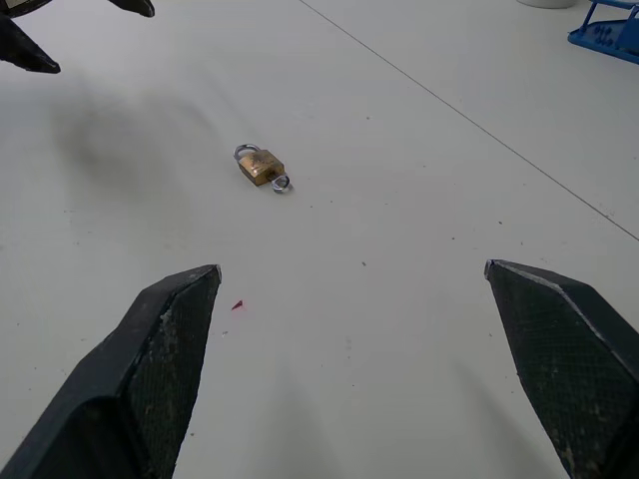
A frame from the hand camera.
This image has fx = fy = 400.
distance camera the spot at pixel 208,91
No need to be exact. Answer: The spot at pixel 208,91 sits about 340 millimetres away.
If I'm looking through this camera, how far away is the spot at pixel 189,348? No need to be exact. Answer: The spot at pixel 189,348 sits about 79 millimetres away.
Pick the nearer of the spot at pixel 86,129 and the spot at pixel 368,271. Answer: The spot at pixel 368,271 sits closer.
